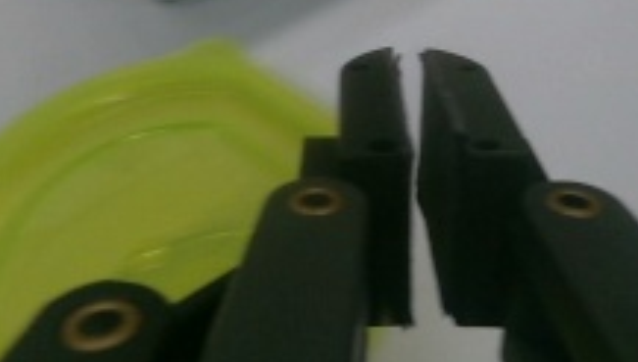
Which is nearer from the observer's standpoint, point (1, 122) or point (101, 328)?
point (101, 328)

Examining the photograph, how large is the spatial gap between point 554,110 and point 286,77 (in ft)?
0.33

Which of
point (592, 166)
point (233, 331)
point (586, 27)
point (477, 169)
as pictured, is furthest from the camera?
point (586, 27)

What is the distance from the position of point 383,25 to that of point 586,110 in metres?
0.09

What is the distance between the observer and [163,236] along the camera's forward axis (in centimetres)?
17.8

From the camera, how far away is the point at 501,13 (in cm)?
25.0

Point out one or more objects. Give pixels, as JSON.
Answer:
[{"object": "lid", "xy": [95, 222]}]

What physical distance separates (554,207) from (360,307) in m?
0.03

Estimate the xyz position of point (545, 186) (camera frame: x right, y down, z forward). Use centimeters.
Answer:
(2.9, 0.1, 7.9)

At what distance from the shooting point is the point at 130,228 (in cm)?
17.7

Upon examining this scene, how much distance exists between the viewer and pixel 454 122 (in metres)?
0.09

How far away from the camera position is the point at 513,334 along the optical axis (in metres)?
0.08

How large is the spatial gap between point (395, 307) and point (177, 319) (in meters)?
0.03

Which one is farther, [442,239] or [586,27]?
[586,27]

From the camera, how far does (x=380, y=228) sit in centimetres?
8.7

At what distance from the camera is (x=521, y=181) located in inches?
3.25

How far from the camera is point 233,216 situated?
17.9 centimetres

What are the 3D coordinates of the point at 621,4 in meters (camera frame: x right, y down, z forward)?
(0.124, -0.072, 0.247)
